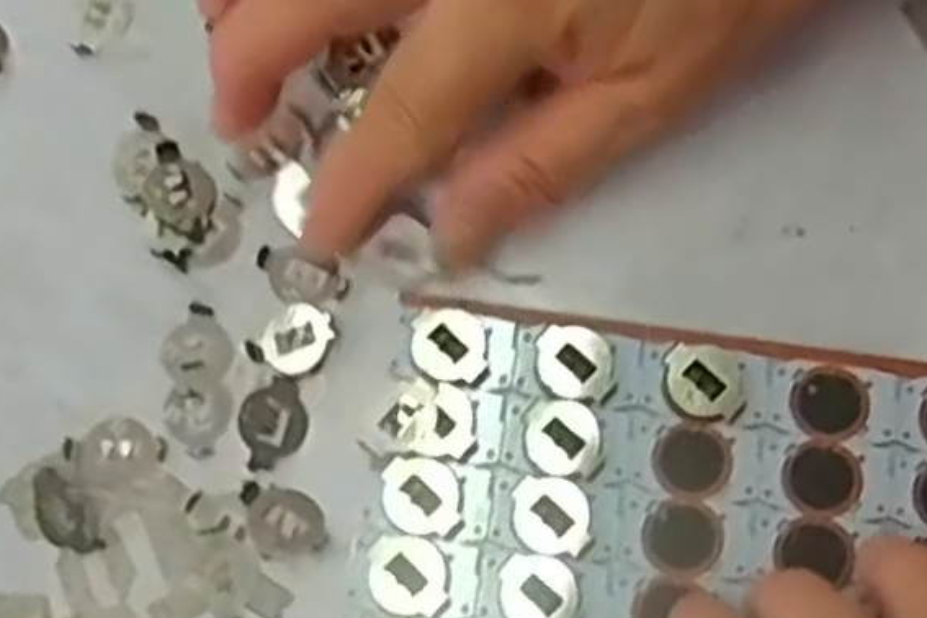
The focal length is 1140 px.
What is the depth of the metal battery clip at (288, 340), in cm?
27.0
